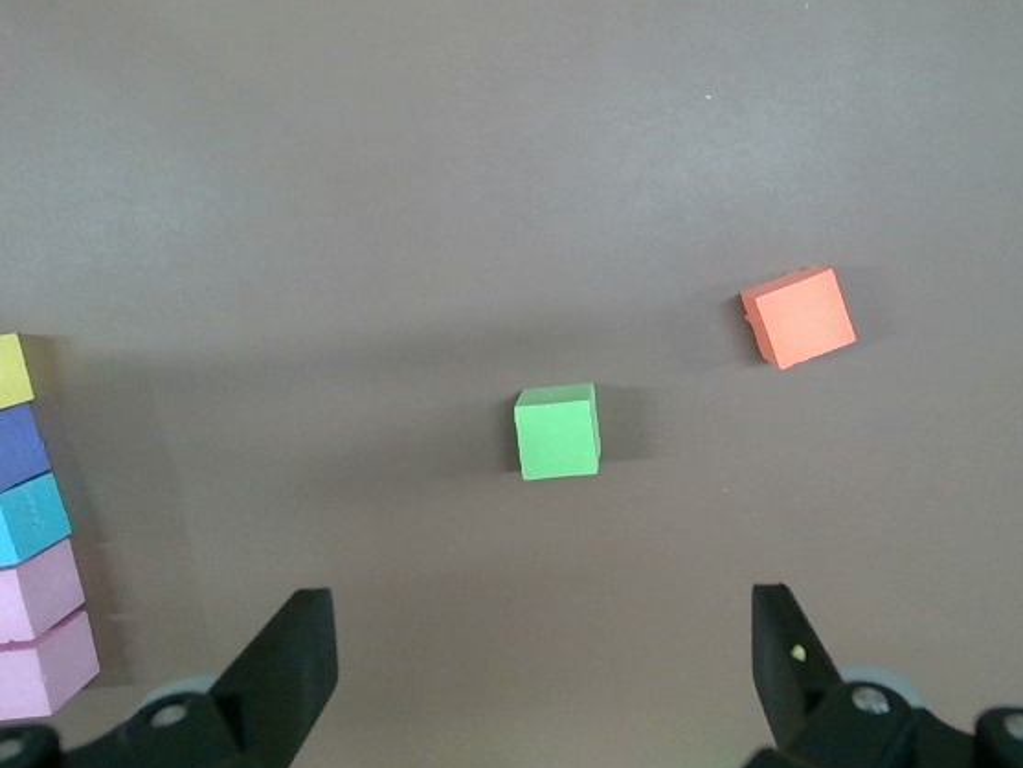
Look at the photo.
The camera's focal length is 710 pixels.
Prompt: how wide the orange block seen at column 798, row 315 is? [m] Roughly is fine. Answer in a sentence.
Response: The width of the orange block seen at column 798, row 315 is 0.07m.

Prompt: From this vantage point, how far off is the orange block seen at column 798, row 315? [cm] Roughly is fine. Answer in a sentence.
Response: Measured from the camera, the orange block seen at column 798, row 315 is 53cm away.

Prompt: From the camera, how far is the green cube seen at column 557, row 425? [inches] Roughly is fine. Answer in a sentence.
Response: The green cube seen at column 557, row 425 sits 22in from the camera.

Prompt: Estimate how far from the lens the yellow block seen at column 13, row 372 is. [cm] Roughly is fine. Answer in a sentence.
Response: From the lens, the yellow block seen at column 13, row 372 is about 60cm away.

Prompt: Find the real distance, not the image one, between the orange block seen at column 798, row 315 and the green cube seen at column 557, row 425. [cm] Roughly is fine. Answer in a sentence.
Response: In the real scene, the orange block seen at column 798, row 315 and the green cube seen at column 557, row 425 are separated by 20cm, point to point.

